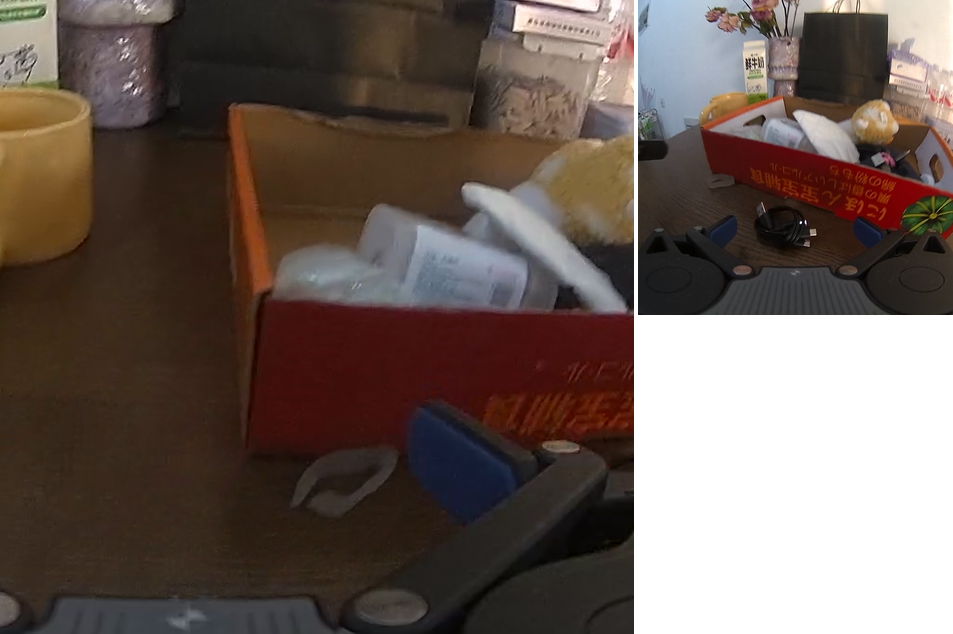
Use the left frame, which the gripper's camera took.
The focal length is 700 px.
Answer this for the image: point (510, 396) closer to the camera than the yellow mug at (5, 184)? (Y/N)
Y
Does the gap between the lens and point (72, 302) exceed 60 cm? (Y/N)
N
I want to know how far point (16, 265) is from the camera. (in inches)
roughly 13.7 in
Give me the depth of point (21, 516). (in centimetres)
roughly 21.3 cm
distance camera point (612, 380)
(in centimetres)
roughly 25.9 cm
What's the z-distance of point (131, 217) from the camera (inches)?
roughly 16.5 in
